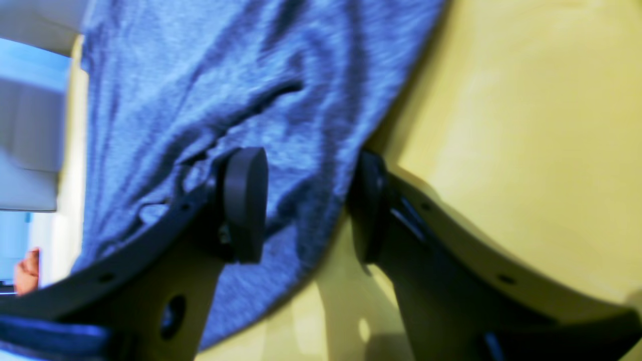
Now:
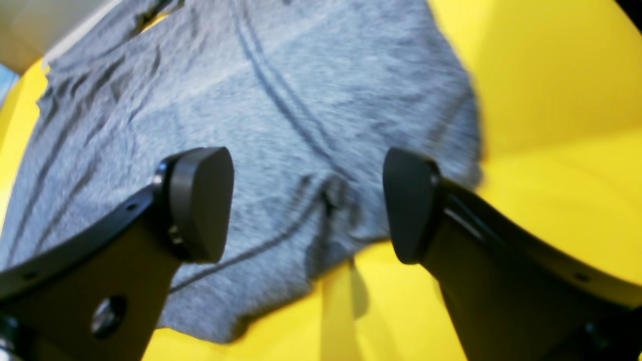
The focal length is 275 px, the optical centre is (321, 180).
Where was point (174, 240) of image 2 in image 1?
on the gripper
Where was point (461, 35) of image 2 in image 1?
out of view
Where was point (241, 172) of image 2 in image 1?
[188, 17]
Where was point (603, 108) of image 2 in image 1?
out of view
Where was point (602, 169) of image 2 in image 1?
out of view
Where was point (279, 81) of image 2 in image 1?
out of view
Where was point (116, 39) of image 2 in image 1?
out of view
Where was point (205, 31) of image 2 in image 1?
out of view
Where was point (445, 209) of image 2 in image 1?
on the gripper
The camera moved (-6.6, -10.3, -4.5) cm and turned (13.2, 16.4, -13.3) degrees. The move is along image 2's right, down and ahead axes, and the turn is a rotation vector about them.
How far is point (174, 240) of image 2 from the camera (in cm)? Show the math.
Match in image 1: it moves with the camera, so can't triangulate
Depth by eye ≈ 8.2 cm
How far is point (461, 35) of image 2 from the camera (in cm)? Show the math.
Match in image 1: out of view, so can't triangulate
Depth by eye ≈ 23.0 cm
